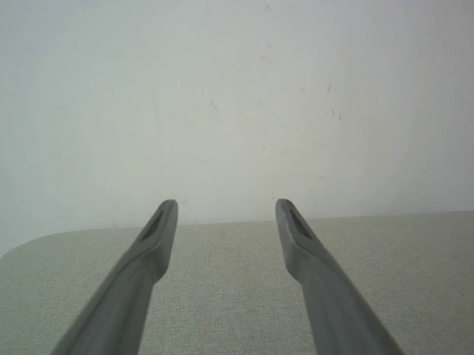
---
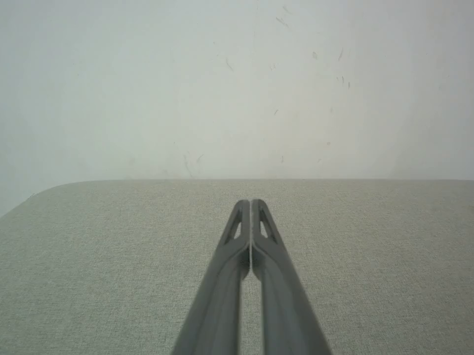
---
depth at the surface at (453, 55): 0.53 m.
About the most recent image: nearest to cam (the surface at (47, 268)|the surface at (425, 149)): The surface at (47, 268).
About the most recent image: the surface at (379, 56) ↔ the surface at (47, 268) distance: 0.72 m.
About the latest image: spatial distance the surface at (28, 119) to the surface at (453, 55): 1.05 m.
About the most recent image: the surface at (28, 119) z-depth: 0.61 m.
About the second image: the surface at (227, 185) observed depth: 0.47 m.
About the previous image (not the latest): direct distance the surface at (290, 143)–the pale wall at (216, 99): 0.20 m.
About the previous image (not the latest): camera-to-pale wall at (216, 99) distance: 0.53 m.
